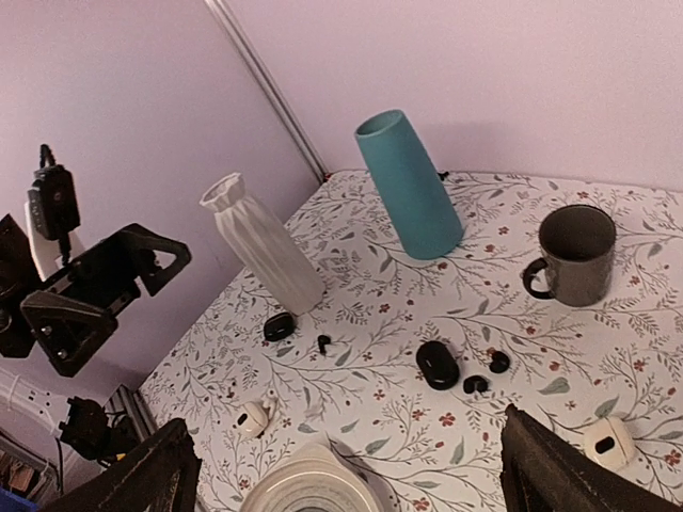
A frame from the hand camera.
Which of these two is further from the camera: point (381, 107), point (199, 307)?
point (199, 307)
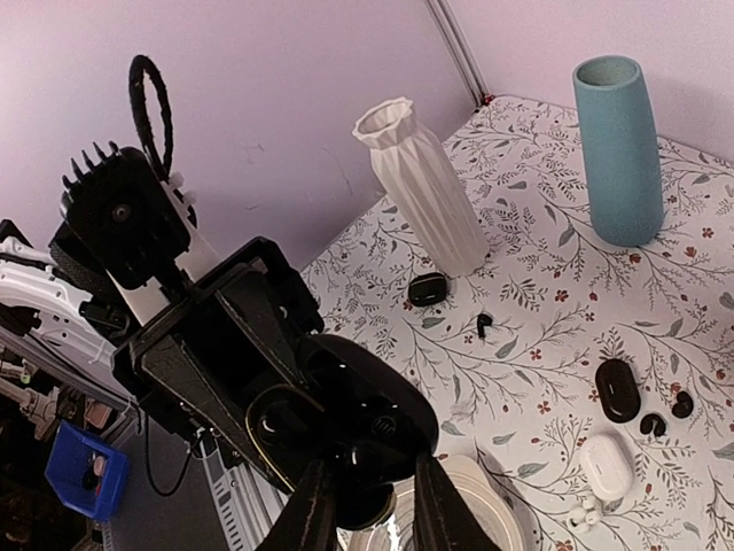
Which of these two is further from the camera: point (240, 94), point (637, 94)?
point (240, 94)
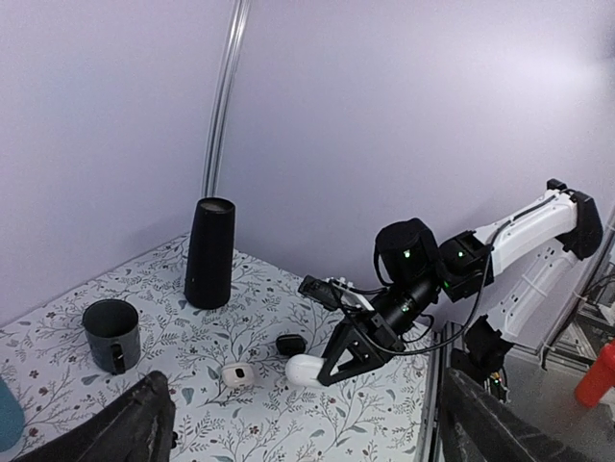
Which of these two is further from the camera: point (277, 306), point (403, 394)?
point (277, 306)
